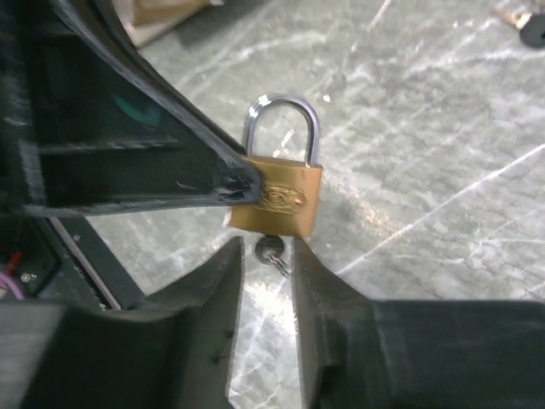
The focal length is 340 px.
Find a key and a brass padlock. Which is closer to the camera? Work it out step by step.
Key: at (529, 23), depth: about 24.9 cm
Brass padlock: at (284, 212), depth: about 13.8 cm
Comparison: 13.8 < 24.9
Closer: brass padlock
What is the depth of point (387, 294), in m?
0.241
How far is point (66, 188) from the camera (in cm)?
12.4
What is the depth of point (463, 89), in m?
0.262
